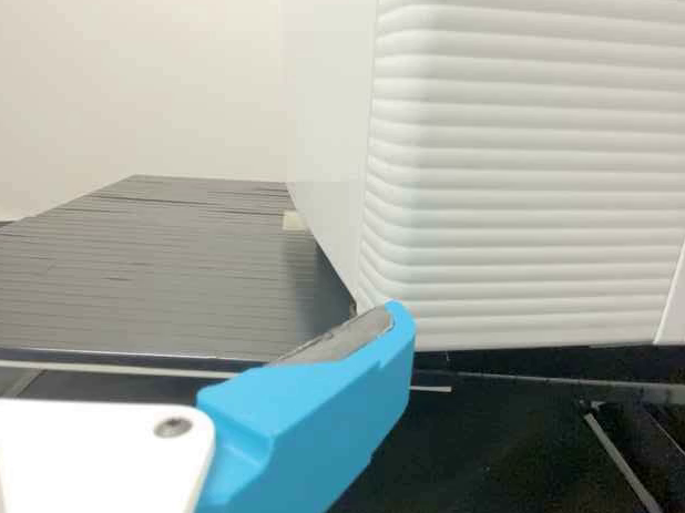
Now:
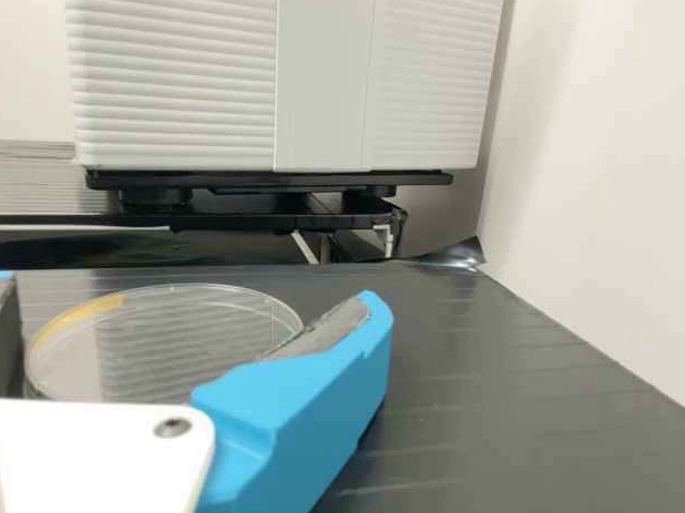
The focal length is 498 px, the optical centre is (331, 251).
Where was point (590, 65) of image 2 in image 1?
out of view
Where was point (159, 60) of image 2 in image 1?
[528, 198]
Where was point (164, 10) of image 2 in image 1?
[557, 122]
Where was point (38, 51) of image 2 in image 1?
[249, 107]
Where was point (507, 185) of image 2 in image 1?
out of view
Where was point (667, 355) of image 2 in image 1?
out of view
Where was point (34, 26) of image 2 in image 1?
[249, 81]
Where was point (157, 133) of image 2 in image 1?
[499, 302]
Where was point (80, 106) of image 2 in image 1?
[399, 267]
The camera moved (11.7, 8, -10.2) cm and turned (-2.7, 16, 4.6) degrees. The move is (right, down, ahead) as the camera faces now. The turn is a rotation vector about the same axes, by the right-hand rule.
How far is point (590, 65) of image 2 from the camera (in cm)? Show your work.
In image 1: out of view, so can't triangulate
Depth ~ 34.2 cm
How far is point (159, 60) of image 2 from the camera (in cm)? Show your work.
In image 1: (528, 198)
Lens distortion: small
With the camera's turn undone = (528, 198) rotated by (2.7, -16, -4.6) degrees = (375, 169)
Disparity in x = 375 - 159 = 216 px
Pixels from centre = 375 - 331 = 44 px
Depth = (focal length * move right - pixels from centre * move ahead) / disparity = (498 * 11.7 - 44 * (-10.2)) / 216 = (5826.6 - (-448.8)) / 216 = 6275.4 / 216 = 29.1 cm
